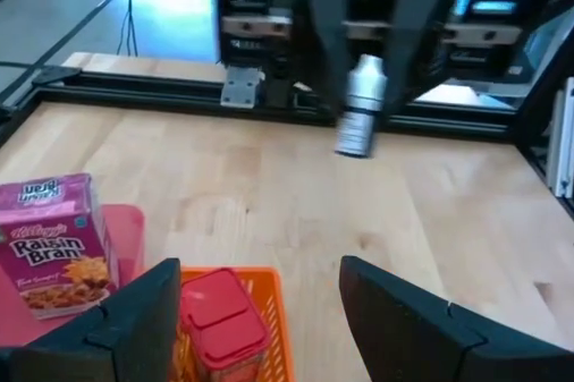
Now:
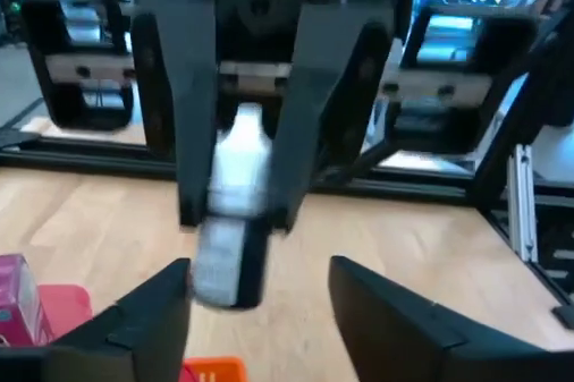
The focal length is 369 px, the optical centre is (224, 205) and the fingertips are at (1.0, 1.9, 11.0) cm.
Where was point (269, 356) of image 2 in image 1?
[300, 272]
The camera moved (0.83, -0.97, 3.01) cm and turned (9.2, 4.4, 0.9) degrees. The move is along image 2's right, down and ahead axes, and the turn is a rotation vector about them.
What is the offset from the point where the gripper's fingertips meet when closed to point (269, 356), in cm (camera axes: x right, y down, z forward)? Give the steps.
In image 1: (300, 272)
Lens distortion: small
Corrected for the turn = (300, 272) rotated by (-9.2, -4.4, -0.9) degrees = (275, 333)
Parallax in y = 333 - 356 = -23 px
Pixels from centre = 333 - 205 = 128 px
Depth = (focal length * move down - pixels from centre * move ahead) / parallax = (369 * (-0.97) - 128 * 3.01) / (-23) = (-357.93 - 385.28) / (-23) = -743.21 / (-23) = 32.3 cm
Right of the camera = (x - centre x) * depth / focal length = (269 - 224) * 32.3 / 369 = 3.9 cm
Down from the camera = (y - centre y) * depth / focal length = (356 - 205) * 32.3 / 369 = 13.2 cm
Offset = (right, down, depth) - fingertips = (3.9, 13.2, 32.3) - (1.0, 1.9, 11.0) = (2.9, 11.3, 21.3) cm
Between the fingers? no
